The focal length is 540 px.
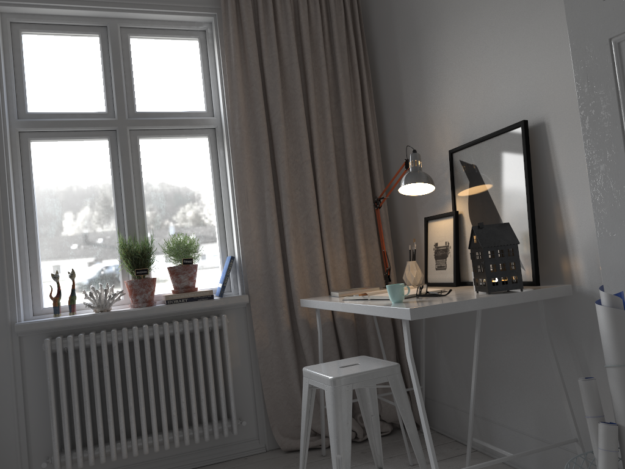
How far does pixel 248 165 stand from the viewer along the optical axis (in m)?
2.85

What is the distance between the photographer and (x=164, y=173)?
292cm

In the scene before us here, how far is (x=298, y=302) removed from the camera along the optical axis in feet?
9.15

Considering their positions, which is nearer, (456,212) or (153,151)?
(456,212)

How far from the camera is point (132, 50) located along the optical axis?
9.60 ft

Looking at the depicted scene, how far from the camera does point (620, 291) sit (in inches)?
61.6

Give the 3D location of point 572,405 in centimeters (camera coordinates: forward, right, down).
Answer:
(197, 95, 63)

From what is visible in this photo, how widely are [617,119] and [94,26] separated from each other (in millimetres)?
2519

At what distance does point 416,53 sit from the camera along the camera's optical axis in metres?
2.75

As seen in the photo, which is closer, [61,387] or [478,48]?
[478,48]

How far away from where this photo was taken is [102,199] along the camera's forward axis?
2.81 meters

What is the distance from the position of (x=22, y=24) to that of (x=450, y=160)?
223 cm

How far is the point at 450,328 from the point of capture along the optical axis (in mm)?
2671

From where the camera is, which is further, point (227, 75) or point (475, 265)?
point (227, 75)

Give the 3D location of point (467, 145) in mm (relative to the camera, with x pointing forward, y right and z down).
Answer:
(2332, 669, -374)

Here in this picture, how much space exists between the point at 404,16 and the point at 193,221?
1564 millimetres

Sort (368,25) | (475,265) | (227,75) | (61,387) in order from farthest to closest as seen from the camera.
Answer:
(368,25) > (227,75) > (61,387) > (475,265)

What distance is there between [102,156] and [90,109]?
0.83 ft

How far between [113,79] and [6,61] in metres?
0.50

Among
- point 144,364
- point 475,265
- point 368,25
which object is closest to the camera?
point 475,265

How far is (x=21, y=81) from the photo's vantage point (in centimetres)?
271

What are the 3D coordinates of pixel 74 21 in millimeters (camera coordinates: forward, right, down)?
(2793, -1227, -1091)

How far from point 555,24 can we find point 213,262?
77.7 inches
